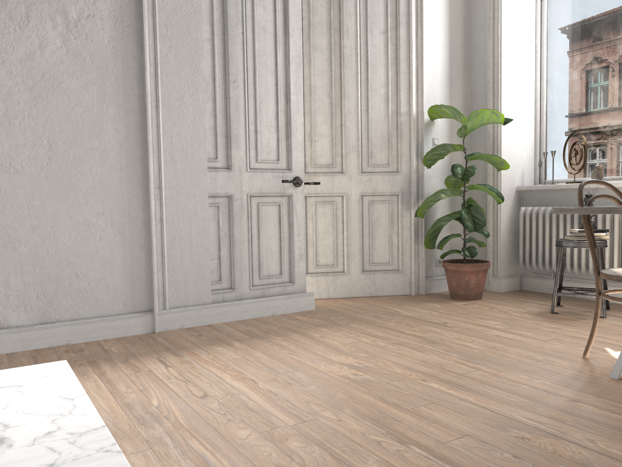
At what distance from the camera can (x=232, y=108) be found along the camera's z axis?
149 inches

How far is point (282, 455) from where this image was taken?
1757 millimetres

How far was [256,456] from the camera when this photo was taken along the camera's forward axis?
1752 mm

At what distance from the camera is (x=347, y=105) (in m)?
4.56

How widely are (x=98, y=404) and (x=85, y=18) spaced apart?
2.29 m

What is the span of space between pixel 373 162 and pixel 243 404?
2888 mm

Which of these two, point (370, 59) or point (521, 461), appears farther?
point (370, 59)

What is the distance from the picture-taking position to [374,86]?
4.61 m

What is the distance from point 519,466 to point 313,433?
27.0 inches

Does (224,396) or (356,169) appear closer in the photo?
(224,396)

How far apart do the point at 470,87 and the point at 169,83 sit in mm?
2836

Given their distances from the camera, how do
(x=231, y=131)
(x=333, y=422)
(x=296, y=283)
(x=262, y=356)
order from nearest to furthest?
(x=333, y=422), (x=262, y=356), (x=231, y=131), (x=296, y=283)

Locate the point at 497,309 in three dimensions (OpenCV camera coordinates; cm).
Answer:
(141, 53, 405)

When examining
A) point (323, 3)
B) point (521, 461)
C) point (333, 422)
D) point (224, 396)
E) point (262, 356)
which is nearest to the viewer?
point (521, 461)

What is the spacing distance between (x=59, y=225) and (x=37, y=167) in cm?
36

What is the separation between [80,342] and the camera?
3.28m

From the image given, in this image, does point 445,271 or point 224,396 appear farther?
point 445,271

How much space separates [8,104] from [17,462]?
2715mm

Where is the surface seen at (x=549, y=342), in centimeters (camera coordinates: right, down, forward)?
(136, 60, 308)

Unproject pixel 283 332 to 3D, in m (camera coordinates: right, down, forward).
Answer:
(-0.17, 0.60, 3.45)

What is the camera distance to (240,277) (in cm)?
388

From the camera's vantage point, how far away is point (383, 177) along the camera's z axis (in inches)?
183

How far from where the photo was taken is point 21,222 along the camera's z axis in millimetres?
3109
